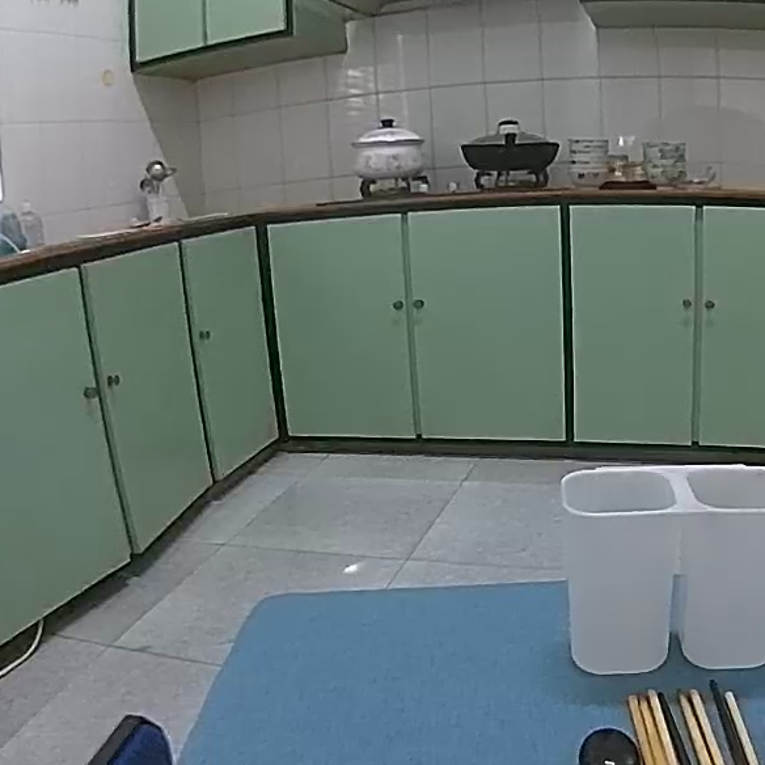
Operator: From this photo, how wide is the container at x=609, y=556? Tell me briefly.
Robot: Edge to edge, the container at x=609, y=556 spans 69 millimeters.
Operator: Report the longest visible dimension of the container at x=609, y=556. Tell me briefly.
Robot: Measured end to end, the container at x=609, y=556 is approximately 136 millimeters.
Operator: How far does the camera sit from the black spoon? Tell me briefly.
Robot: Measured from the camera, the black spoon is 430 millimeters away.
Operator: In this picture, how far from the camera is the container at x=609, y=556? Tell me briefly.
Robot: Relative to the camera, the container at x=609, y=556 sits at a depth of 484 millimeters.
